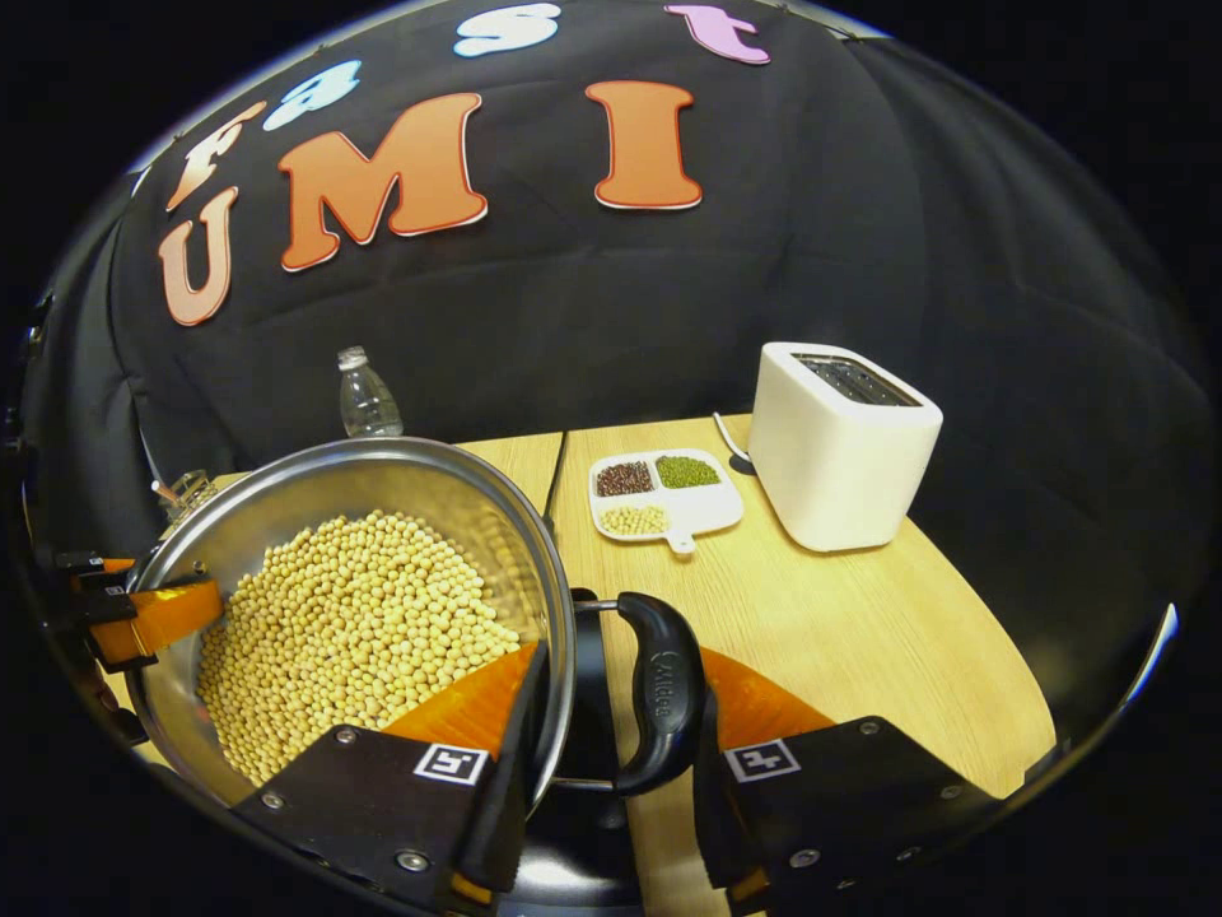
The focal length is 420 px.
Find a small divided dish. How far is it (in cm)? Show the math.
Location: (703, 507)
Opposite edges: (590, 508), (740, 497)
Apparent span = sqrt((740 - 590)^2 + (508 - 497)^2) = 150 px
Actual span ≈ 16.5 cm
Distance = focal length * actual span / apparent span = 420 * 16.5 / 150 = 46.2 cm
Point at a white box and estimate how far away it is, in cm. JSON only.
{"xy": [844, 424], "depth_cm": 27.3}
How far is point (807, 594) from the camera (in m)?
0.33
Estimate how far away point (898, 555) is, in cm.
34.8
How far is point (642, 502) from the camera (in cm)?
44.8
